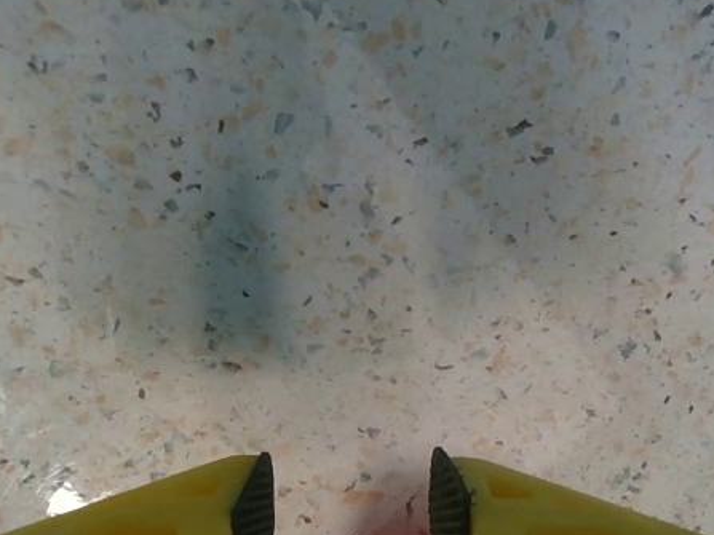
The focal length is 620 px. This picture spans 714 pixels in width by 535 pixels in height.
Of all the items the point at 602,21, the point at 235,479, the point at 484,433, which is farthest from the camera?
the point at 484,433

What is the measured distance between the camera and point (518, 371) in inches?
4.77

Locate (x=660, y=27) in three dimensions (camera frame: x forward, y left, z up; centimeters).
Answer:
(10.6, -5.2, 4.1)

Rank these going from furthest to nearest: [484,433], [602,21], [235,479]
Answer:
[484,433] > [602,21] > [235,479]

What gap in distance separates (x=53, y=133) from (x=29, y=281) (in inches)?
0.93

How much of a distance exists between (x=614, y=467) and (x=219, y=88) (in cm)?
11.1

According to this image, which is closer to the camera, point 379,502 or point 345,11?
point 345,11

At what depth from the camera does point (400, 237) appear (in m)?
0.107

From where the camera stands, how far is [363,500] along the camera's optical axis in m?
0.123

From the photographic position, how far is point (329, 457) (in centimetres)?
11.8

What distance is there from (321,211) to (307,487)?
5.4 centimetres

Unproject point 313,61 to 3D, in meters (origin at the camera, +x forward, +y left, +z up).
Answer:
(0.095, 0.007, 0.032)

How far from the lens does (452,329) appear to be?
11.5 centimetres

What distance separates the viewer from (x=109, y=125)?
0.092m

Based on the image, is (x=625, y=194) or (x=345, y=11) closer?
(x=345, y=11)

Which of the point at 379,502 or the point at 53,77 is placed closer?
the point at 53,77

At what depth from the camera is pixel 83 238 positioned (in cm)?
9.6

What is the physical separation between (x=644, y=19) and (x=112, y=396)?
111mm

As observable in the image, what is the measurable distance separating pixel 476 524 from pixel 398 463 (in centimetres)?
5.5

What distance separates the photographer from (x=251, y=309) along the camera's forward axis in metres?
0.105

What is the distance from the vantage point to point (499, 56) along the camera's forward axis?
101 mm

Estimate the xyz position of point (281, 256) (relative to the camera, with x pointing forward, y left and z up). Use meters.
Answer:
(0.104, 0.013, 0.002)
